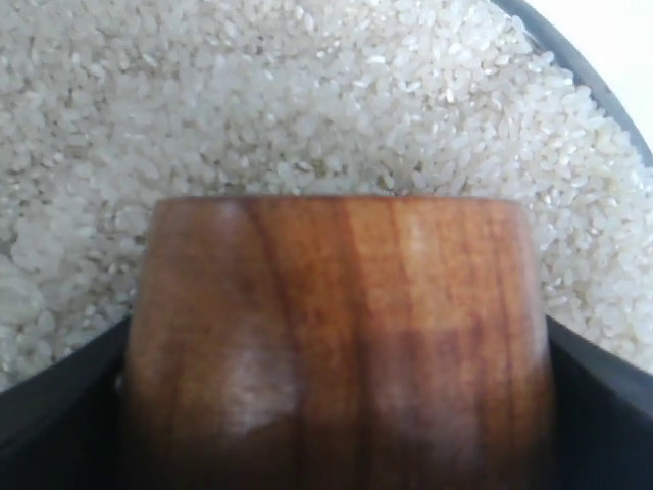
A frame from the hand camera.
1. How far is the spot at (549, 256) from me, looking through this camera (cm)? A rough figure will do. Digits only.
13
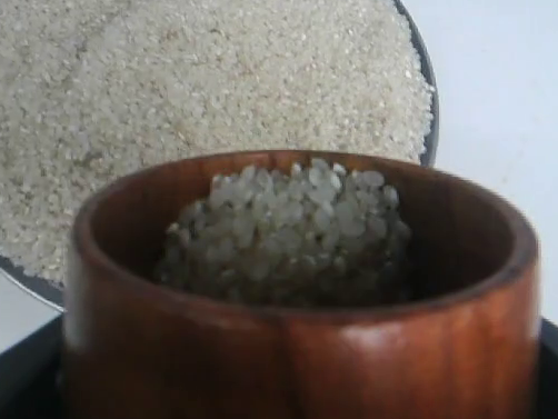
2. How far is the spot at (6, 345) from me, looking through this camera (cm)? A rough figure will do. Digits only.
25
